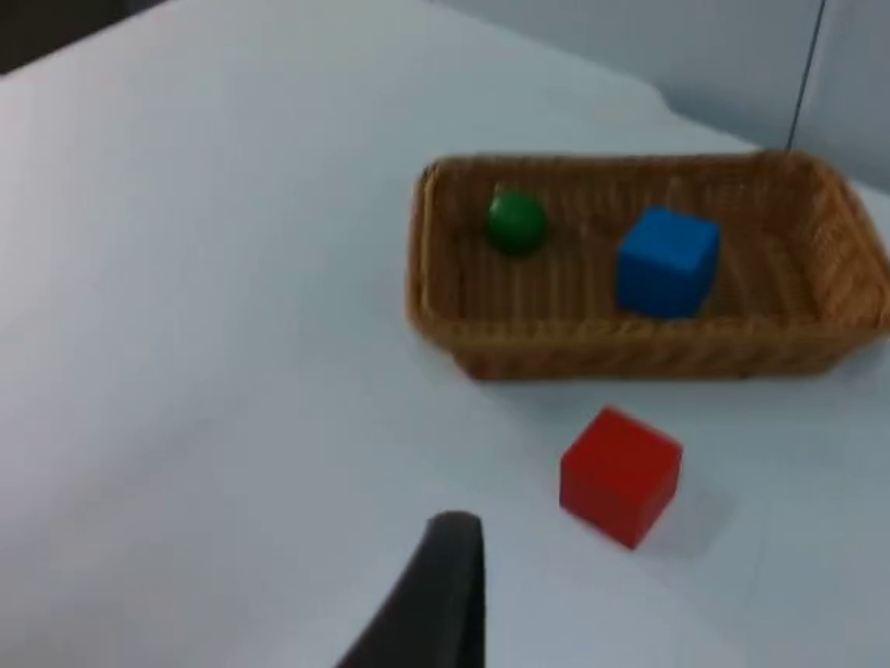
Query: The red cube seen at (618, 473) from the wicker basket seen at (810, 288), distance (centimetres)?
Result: The distance is about 23.3 cm.
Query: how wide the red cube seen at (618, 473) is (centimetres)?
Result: Close to 6.3 cm.
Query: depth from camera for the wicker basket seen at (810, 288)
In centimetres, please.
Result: Its depth is about 64.4 cm.
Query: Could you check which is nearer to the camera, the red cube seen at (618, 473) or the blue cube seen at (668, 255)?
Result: Looks like the red cube.
